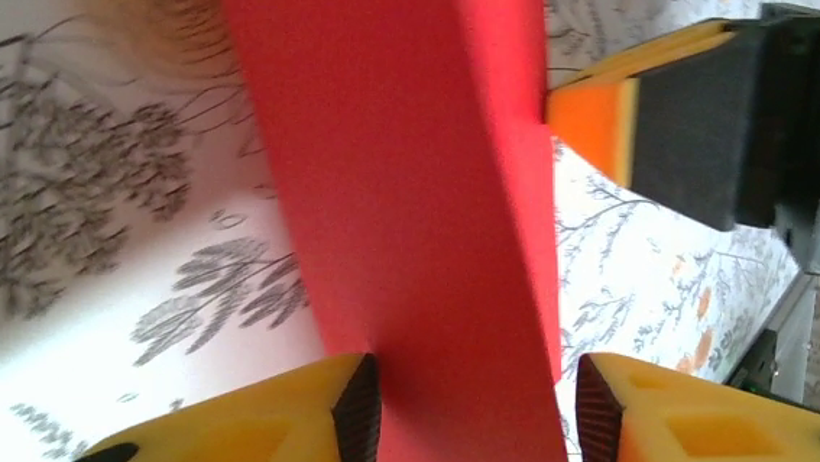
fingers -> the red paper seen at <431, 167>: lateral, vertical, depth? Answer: Left by 0.7 cm, up by 3.7 cm, forward by 0.4 cm.
